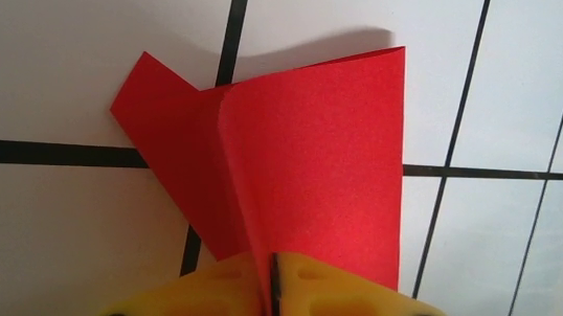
Seen from the hand camera, aiming at the paper plane @ [314, 143] calls for a shift up.
The horizontal offset in the image from the tool tip to the paper plane @ [314, 143] is 0.011 metres right.
